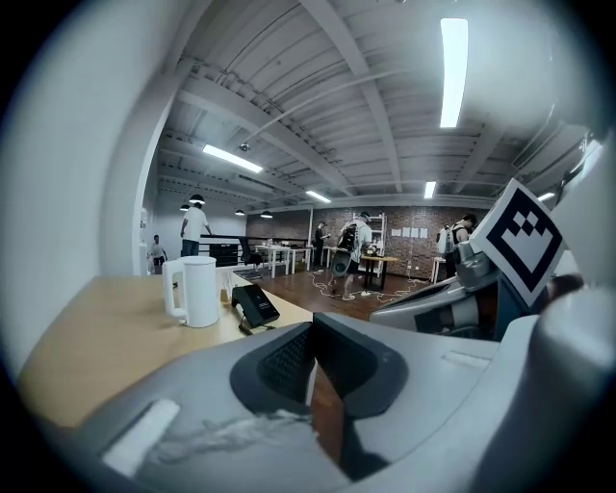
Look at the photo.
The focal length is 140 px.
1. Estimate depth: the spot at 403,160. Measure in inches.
105.0 inches
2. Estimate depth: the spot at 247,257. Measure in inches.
124.3 inches
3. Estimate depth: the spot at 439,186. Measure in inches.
129.6 inches
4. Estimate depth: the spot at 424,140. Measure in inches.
72.4 inches
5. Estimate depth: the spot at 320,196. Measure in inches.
173.1 inches
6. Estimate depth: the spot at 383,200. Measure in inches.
182.0 inches
